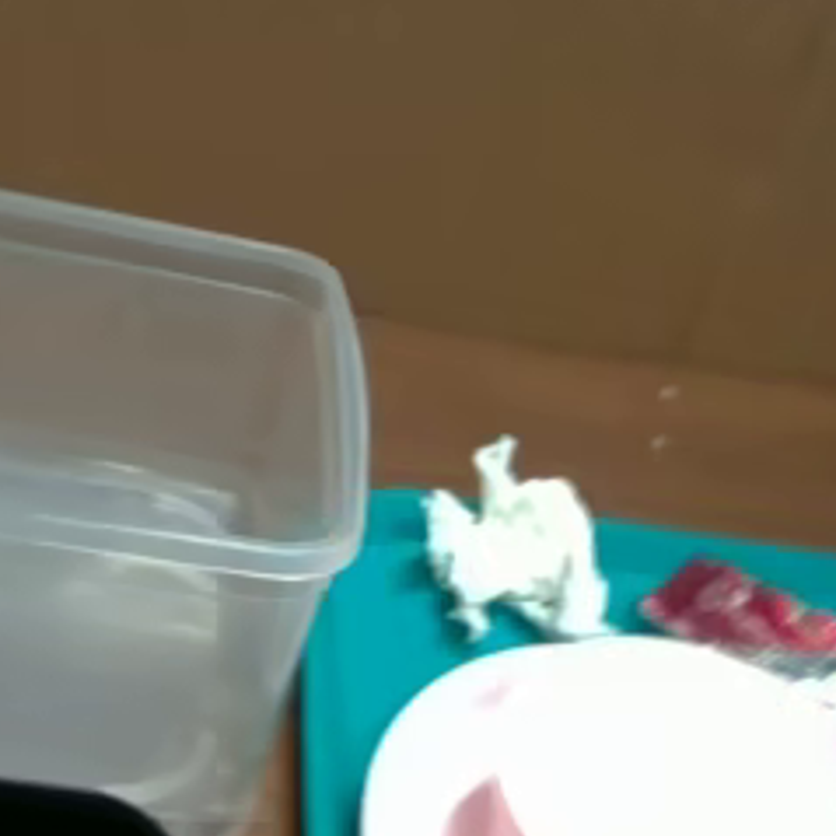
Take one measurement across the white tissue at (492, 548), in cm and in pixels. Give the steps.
Physical size ≈ 6.1 cm
Edge pixels: (430, 563), (590, 527)
Size in the image = √((590 − 430)² + (563 − 527)²) = 164 px
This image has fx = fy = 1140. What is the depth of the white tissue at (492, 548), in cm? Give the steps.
Depth = focal length × physical size / size in the image = 1140 × 6.1 / 164 = 42.4 cm
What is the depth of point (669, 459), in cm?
55.9
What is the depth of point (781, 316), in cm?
65.9
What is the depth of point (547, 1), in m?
0.555
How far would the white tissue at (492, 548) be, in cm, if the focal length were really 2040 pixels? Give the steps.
Depth = focal length × physical size / size in the image = 2040 × 6.1 / 164 = 75.9 cm
